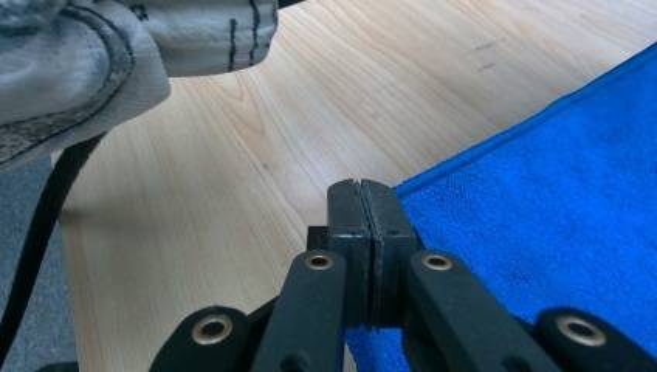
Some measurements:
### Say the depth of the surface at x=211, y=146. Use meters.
0.220 meters.

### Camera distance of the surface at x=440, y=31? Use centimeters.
28.2 centimeters.

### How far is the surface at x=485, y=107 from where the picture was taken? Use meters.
0.228 meters.

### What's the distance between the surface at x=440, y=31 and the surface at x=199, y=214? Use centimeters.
24.1 centimeters.

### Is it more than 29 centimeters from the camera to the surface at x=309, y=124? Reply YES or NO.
NO.

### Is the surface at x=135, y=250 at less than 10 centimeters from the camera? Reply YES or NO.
NO.

